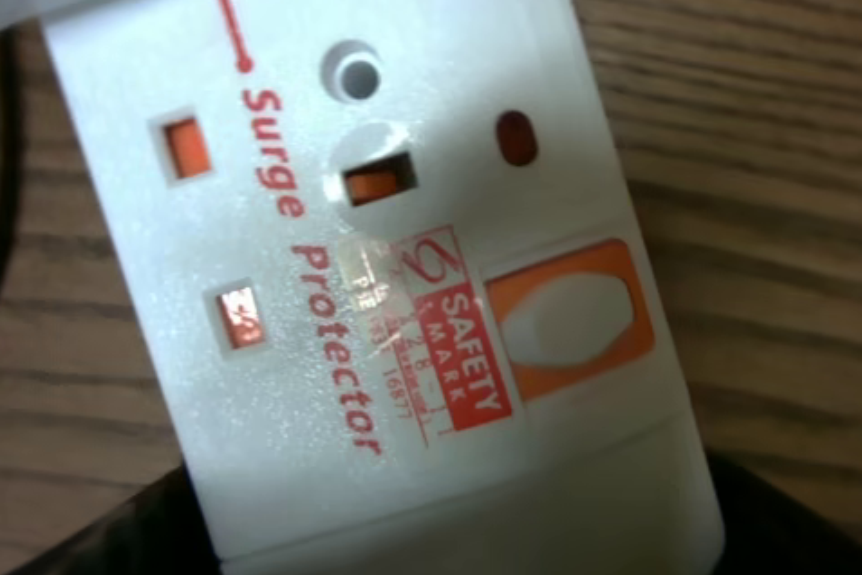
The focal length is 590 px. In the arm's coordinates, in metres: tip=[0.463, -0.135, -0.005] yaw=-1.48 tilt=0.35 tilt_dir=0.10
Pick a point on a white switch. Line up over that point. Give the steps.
White switch: pixel (573, 315)
Spot straight below the gripper: (476, 483)
Gap right in the image ≈ 0.012 m
Gap up in the image ≈ 0.030 m
Image right, in the arm's axes = (cos(yaw), sin(yaw)) = (cos(-1.48), sin(-1.48)) = (0.091, -0.996)
Image up, in the arm's axes = (-sin(yaw), cos(yaw)) = (0.996, 0.091)
Move = gap right × image right + gap up × image up = 0.012 × (0.091, -0.996) + 0.030 × (0.996, 0.091) = (0.031, -0.009) m
Target = tip + move = (0.463, -0.135) + (0.031, -0.009) = (0.494, -0.144) m
Length of the move = √(0.031² + (-0.009)²) = 0.032 m
Lined up already (within 0.02 m)? 0.032 ≥ 0.02, so no
